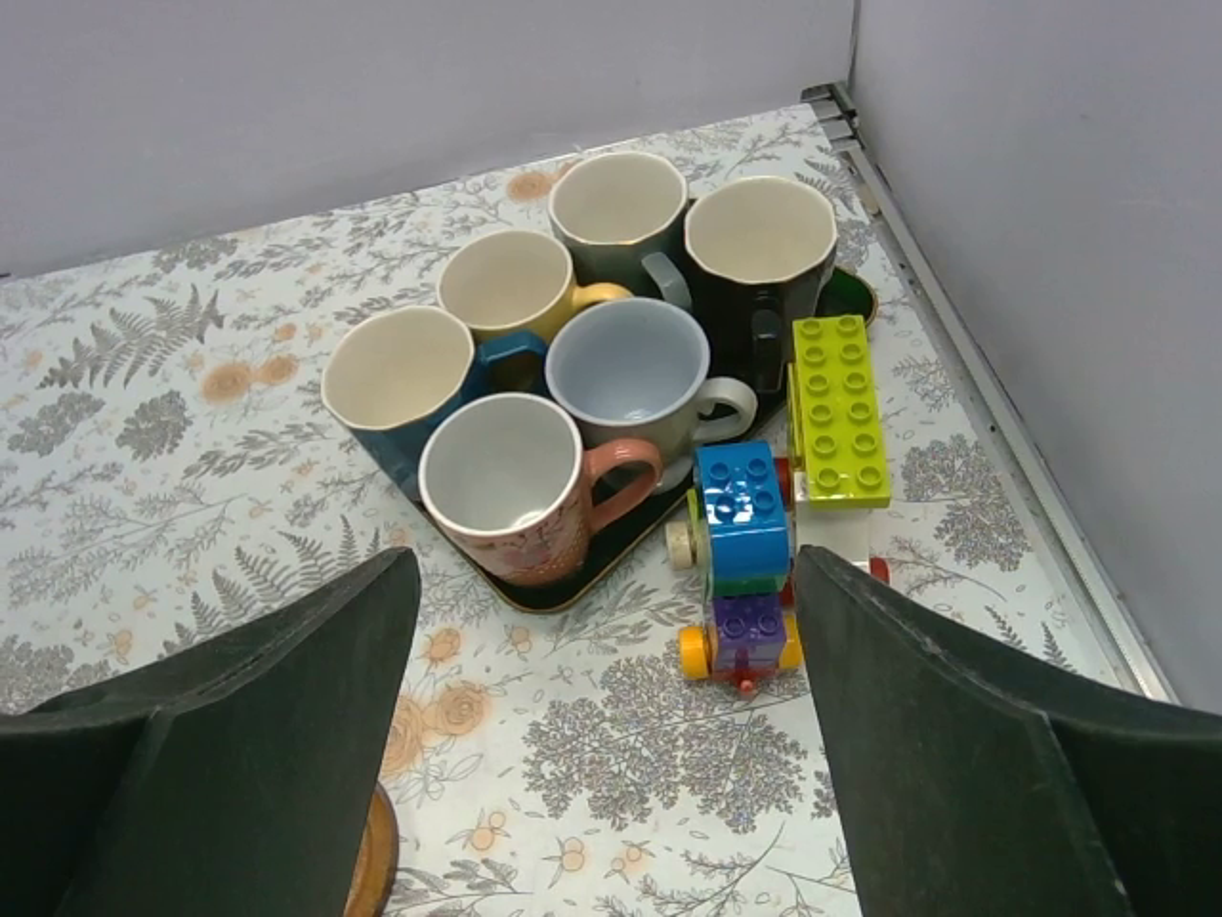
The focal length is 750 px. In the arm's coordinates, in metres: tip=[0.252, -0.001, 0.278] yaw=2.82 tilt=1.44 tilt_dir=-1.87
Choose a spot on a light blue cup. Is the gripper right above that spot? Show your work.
Light blue cup: pixel (409, 363)
Spot straight below the gripper: (691, 789)
Offset right in the image ≈ -0.136 m
Offset up in the image ≈ 0.199 m
Image right, in the arm's axes = (cos(yaw), sin(yaw)) = (cos(2.82), sin(2.82)) = (-0.949, 0.316)
Image up, in the arm's axes = (-sin(yaw), cos(yaw)) = (-0.316, -0.949)
Move = offset right · image right + offset up · image up = -0.136 · (-0.949, 0.316) + 0.199 · (-0.316, -0.949) = (0.066, -0.232) m
Goal = tip + move = (0.252, -0.001) + (0.066, -0.232) = (0.318, -0.233) m
Distance to move = √(0.066² + (-0.232)²) = 0.241 m
Lined up (within 0.02 m)? 0.241 ≥ 0.02, so no
